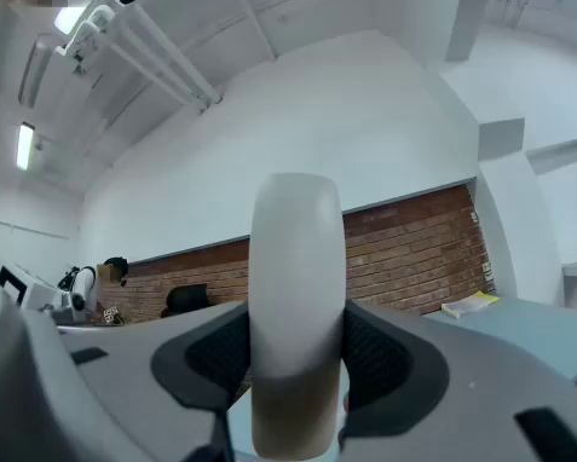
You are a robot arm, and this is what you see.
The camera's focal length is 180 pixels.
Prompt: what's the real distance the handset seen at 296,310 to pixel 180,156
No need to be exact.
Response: approx. 1912 mm

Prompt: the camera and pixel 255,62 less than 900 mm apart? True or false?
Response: false

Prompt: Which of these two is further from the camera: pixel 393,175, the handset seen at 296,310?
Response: pixel 393,175

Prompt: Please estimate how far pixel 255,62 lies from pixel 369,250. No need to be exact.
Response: approx. 1989 mm

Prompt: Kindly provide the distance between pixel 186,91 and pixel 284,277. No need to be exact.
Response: approx. 2072 mm

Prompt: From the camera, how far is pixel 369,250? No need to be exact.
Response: approx. 982 mm

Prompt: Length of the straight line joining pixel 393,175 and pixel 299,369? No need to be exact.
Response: approx. 1014 mm

